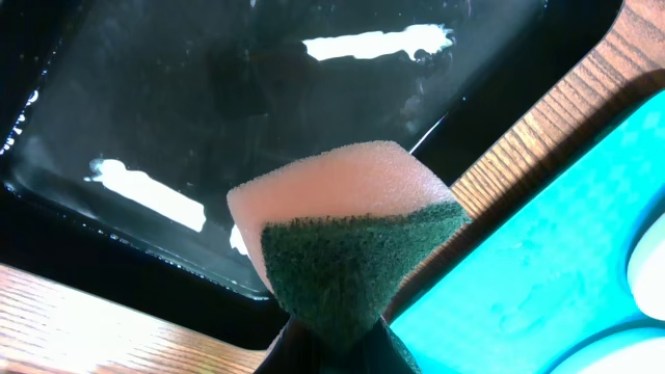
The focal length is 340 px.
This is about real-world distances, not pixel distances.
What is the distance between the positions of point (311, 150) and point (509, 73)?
116mm

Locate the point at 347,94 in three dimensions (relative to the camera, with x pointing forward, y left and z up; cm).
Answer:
(18.3, -0.8, 5.1)

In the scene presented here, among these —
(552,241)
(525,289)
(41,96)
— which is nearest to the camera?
(41,96)

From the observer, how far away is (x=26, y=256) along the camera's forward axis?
0.158m

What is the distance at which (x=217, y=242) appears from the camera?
0.212 m

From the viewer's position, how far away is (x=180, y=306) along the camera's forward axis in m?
0.195

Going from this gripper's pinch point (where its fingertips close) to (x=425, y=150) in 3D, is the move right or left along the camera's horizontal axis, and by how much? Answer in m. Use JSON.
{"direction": "right", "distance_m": 0.056}

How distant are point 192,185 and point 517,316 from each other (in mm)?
298

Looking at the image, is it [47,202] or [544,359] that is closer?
[47,202]

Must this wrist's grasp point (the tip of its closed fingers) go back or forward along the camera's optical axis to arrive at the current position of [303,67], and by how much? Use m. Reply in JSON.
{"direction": "forward", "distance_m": 0.077}

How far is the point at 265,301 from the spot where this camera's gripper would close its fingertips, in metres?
0.156

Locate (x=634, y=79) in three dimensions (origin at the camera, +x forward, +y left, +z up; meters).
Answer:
(0.214, -0.193, 0.069)

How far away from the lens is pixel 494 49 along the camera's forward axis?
18.5 centimetres

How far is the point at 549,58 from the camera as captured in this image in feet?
0.549

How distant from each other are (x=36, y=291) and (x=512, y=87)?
0.306m

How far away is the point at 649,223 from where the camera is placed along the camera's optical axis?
0.913ft

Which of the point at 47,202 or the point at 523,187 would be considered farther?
the point at 523,187

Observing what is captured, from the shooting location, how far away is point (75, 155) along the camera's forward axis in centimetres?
17.2

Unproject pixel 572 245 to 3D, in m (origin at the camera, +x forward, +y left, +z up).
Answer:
(0.274, -0.195, -0.047)

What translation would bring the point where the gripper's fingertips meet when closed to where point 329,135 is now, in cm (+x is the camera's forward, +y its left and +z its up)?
(9.7, 0.1, 6.3)

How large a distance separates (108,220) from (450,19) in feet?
0.713

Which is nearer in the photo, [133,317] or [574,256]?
[133,317]

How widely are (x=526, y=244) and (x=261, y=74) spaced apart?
233mm

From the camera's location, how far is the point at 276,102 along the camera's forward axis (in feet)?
0.586

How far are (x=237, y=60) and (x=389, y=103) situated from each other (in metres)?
0.083

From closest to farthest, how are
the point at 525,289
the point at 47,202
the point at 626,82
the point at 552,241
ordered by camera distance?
the point at 47,202 → the point at 626,82 → the point at 552,241 → the point at 525,289

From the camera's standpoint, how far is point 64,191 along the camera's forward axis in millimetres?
179
